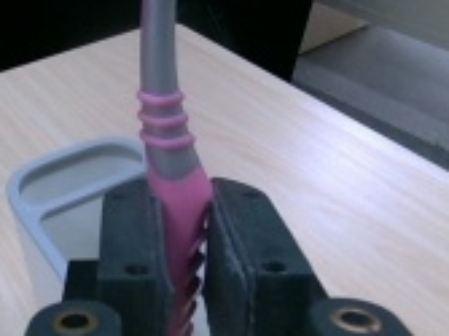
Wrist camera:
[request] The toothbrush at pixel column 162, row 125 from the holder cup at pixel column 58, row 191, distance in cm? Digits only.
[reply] 20.7
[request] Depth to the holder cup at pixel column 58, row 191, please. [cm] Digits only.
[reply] 28.6
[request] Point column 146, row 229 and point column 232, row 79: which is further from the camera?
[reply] point column 232, row 79
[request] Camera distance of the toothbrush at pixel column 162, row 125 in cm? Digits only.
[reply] 9.4
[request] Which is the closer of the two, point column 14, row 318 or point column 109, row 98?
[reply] point column 14, row 318
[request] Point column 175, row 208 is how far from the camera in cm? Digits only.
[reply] 9.7
